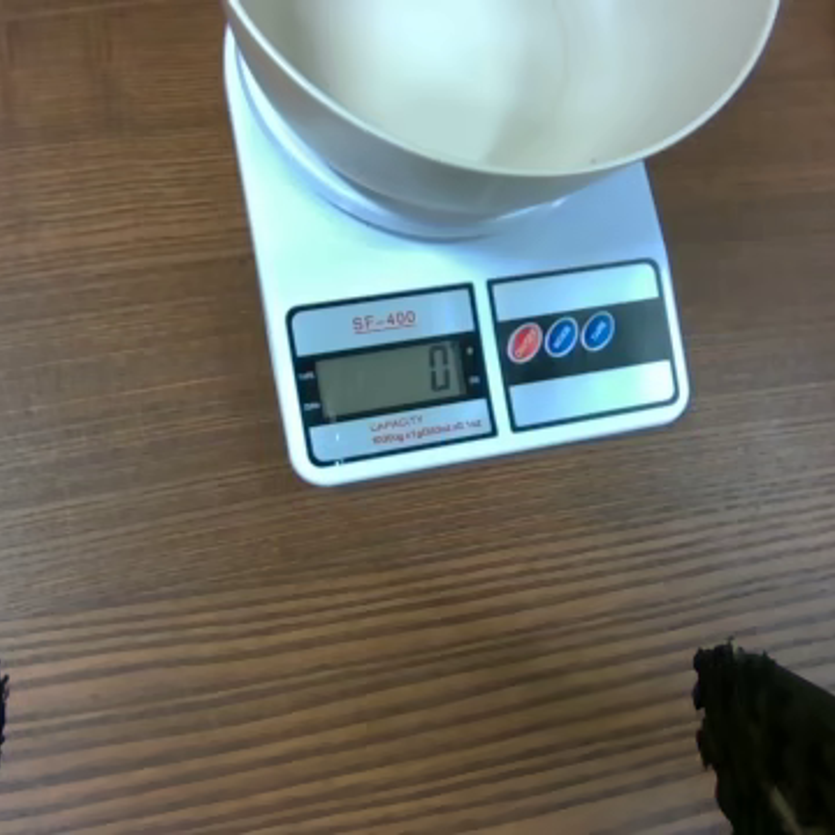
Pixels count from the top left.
How far left or right of the fingertips is the scale at (476,339)? [cm]
right 3.9
What's the forward offset of the scale at (476,339) from the fingertips along the tool axis? [cm] Number only.
18.3
